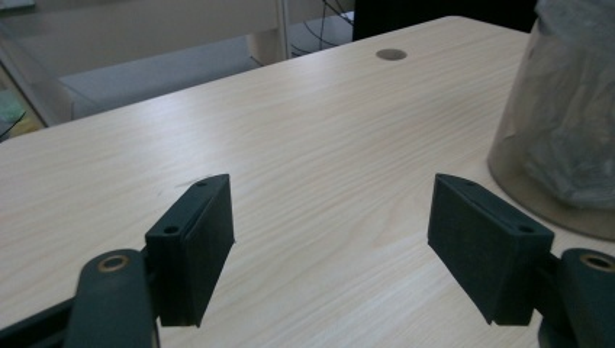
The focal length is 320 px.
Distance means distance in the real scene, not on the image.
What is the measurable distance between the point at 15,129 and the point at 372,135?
1948mm

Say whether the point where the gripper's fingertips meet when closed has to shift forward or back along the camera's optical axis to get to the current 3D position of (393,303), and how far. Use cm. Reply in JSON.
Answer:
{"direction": "forward", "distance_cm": 9.2}

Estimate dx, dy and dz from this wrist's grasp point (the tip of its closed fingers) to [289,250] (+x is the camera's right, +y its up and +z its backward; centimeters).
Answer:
(-2.3, -5.0, -12.7)

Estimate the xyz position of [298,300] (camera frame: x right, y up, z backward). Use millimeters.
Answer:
(-6, -85, -211)

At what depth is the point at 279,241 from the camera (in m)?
0.25

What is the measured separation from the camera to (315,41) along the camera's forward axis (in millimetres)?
2323

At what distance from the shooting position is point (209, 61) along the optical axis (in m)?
2.23

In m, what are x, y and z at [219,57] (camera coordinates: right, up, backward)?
(-0.638, 0.853, -2.281)

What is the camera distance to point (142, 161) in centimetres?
33.1

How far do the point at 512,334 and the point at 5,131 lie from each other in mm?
2145

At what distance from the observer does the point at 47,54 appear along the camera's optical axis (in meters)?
1.26

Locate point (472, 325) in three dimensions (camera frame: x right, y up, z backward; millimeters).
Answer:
(102, -93, -193)

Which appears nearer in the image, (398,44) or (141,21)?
(398,44)

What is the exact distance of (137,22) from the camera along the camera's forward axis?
53.37 inches

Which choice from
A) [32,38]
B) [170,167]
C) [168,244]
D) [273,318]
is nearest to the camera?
[168,244]

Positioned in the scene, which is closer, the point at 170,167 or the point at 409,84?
the point at 170,167

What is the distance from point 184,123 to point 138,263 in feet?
1.14

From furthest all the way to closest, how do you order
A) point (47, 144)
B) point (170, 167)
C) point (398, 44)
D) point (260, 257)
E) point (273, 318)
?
point (398, 44)
point (47, 144)
point (170, 167)
point (260, 257)
point (273, 318)

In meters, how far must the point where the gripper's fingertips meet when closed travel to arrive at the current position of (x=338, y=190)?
0.17

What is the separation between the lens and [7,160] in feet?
1.13

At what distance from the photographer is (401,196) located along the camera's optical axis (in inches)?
10.92

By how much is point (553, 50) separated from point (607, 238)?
0.14 metres

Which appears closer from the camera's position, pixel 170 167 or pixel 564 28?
pixel 564 28

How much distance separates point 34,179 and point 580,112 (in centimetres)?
47.8

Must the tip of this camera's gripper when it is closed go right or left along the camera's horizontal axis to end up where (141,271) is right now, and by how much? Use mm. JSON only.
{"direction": "left", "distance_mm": 43}

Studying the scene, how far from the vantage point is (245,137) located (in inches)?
14.06

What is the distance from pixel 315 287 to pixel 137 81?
2.23 metres
